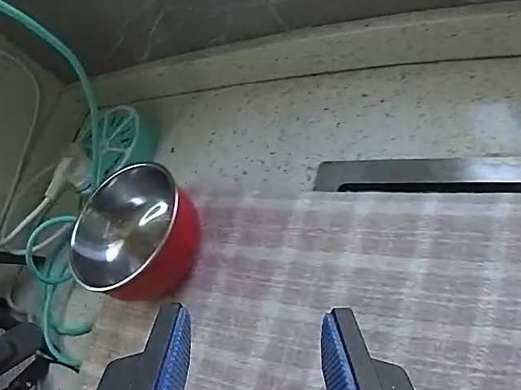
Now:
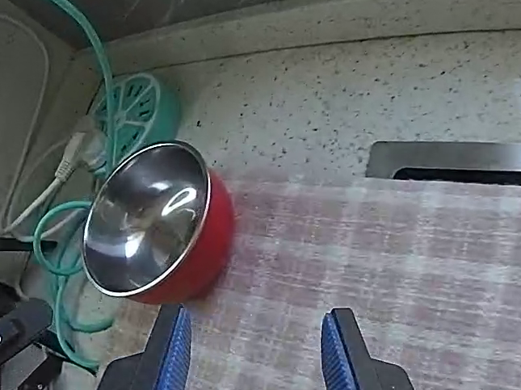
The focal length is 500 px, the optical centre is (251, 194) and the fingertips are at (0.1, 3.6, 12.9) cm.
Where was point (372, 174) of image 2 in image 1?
[318, 189]
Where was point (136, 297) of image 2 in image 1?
[114, 294]
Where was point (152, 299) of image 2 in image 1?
[128, 296]
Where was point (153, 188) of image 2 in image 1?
[131, 203]
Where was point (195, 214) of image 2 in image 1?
[166, 224]
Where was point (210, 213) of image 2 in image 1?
[176, 222]
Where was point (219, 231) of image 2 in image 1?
[185, 238]
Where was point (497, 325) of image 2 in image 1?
[417, 308]
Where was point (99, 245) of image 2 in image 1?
[85, 250]
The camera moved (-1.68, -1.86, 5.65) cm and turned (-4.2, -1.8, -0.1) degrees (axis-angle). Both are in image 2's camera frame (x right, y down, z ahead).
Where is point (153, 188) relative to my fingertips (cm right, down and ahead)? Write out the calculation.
In image 1: (131, 203)
Lens distortion: small
Without the rotation = (131, 203) rotated by (4.2, 1.8, 0.1) degrees = (147, 166)
Parallax in y = 166 - 188 = -22 px
Pixels from centre = 166 - 194 = -28 px
Depth = (focal length * move down - pixels from centre * move ahead) / parallax = (500 * (-1.86) - (-28) * 5.65) / (-22) = (-930 - (-158.2)) / (-22) = -771.8 / (-22) = 35.1 cm
Right of the camera = (x - centre x) * depth / focal length = (153 - 251) * 35.1 / 500 = -6.9 cm
Down from the camera = (y - centre y) * depth / focal length = (188 - 194) * 35.1 / 500 = -0.4 cm
Offset = (right, down, depth) - fingertips = (-6.9, -0.4, 35.1) - (0.1, 3.6, 12.9) = (-7.0, -4.0, 22.2) cm
Would the fingertips close on that exact spot? no
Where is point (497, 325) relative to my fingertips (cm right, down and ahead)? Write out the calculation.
In image 1: (417, 308)
Lens distortion: too large to triangulate
Depth by eye ~ 22.2 cm
Right of the camera ~ 12.3 cm
Down from the camera ~ 6.6 cm
Offset = (right, down, depth) - fingertips = (12.3, 6.6, 22.2) - (0.1, 3.6, 12.9) = (12.2, 3.0, 9.3) cm
Would the fingertips close on that exact spot? no
